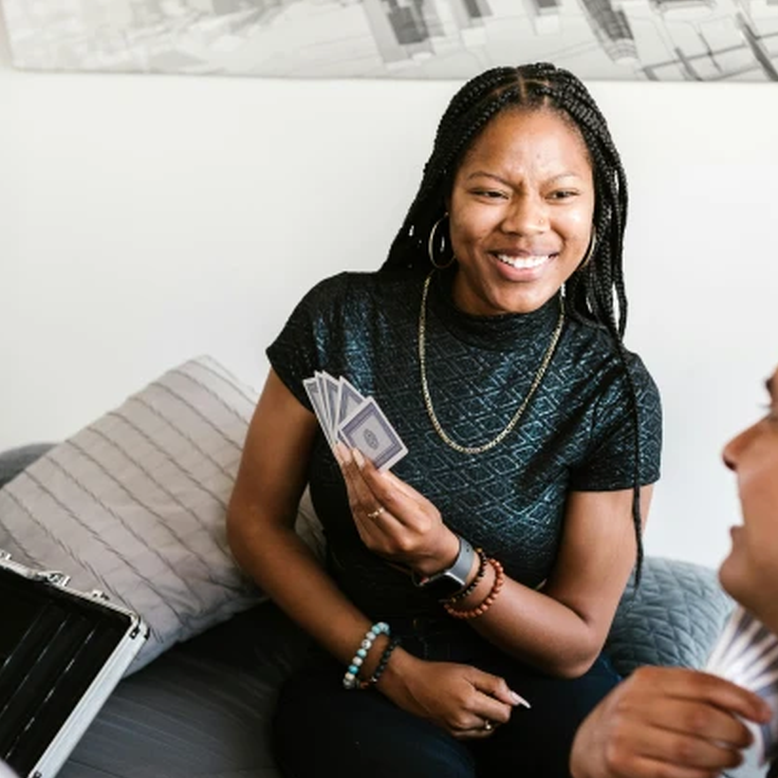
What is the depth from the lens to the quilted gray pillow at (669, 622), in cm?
226.0
